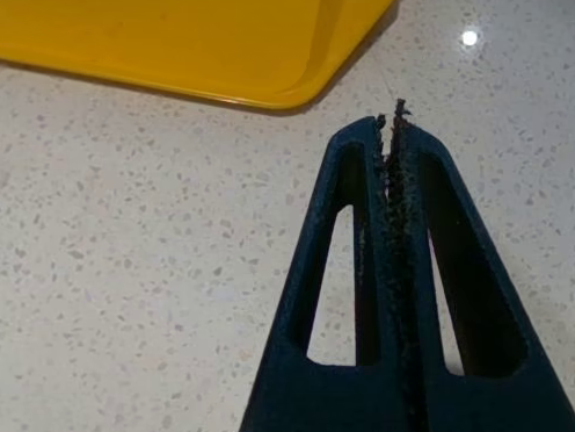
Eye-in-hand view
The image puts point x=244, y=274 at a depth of 300 mm.
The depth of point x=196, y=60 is 334 mm.
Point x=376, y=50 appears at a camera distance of 334 mm.
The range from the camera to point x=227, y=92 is 321 mm.
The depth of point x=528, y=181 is 311 mm.
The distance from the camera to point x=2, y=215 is 308 mm.
